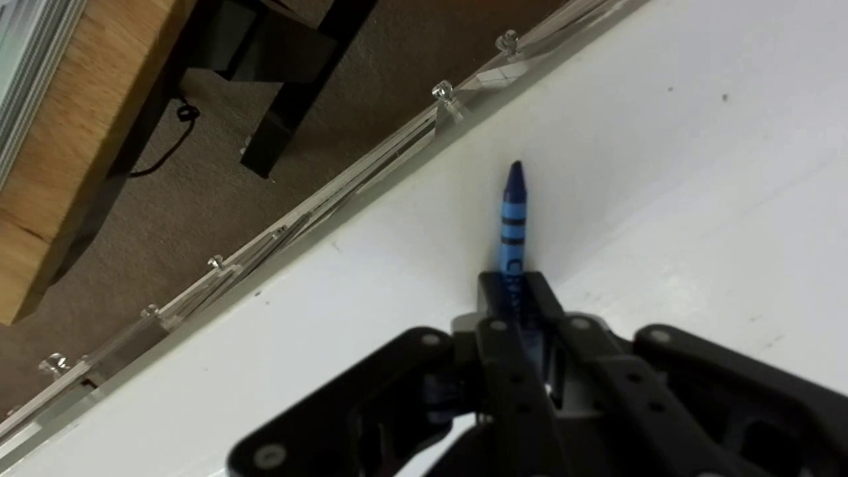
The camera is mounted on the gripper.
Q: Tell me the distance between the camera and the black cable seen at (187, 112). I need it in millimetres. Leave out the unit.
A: 1071
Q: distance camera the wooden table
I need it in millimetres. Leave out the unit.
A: 352
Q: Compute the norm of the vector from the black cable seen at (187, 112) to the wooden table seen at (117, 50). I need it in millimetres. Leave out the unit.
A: 794
